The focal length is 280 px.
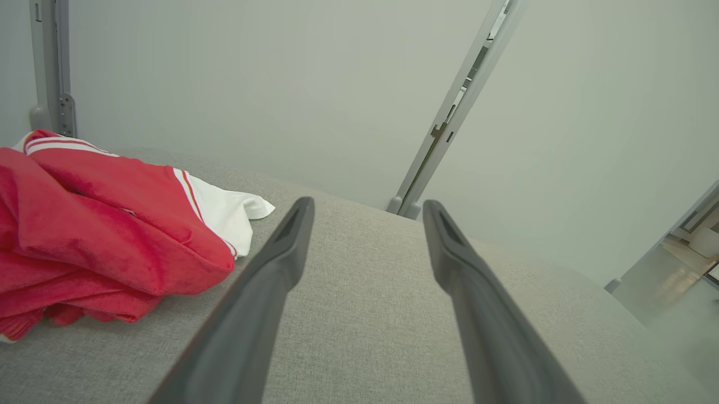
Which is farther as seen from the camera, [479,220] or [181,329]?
[479,220]

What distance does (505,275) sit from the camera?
0.47 metres

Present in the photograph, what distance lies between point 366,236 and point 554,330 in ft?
1.02

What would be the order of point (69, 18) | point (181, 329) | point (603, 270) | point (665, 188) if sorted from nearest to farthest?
point (181, 329), point (69, 18), point (665, 188), point (603, 270)

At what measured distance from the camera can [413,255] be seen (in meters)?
0.42

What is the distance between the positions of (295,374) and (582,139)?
103.2cm

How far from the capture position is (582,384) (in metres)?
0.32

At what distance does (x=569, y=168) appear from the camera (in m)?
0.89

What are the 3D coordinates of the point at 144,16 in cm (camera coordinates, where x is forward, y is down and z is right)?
(63.4, -42.6, -51.6)

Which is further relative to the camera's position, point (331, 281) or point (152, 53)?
point (152, 53)

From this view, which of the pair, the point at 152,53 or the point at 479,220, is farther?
the point at 479,220

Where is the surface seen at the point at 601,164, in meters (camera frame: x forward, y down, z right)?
(0.884, -0.095, 0.809)

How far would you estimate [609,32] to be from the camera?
2.294 feet

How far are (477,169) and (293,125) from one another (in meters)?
0.59

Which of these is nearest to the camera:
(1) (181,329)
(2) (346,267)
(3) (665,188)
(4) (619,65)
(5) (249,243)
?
(1) (181,329)

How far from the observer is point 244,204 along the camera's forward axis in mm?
329

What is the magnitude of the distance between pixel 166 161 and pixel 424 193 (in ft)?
2.35

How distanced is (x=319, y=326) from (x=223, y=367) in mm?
230

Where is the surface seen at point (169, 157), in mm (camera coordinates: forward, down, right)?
(429, -55, -300)

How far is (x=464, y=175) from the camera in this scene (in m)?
0.89

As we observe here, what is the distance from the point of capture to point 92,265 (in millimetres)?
172

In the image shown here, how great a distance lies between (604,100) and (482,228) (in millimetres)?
533

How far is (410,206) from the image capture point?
93.4 cm
